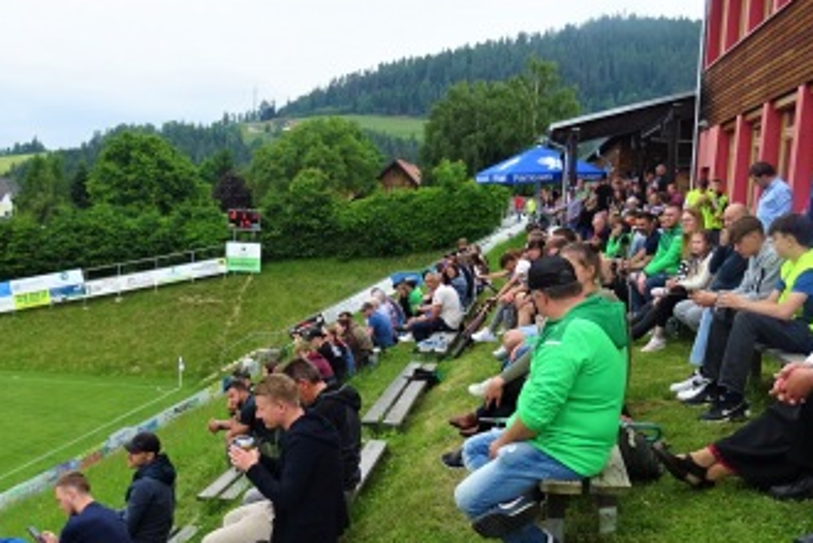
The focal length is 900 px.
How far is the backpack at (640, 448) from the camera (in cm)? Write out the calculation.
Opposite edges: (630, 420), (637, 483)
Actual size ≈ 40.3 cm
Size in pixels = √((637 − 630)² + (483 − 420)²) = 63 px
Depth = focal length × actual size ÷ size in pixels = 900 × 40.3 ÷ 63 = 575.7 cm
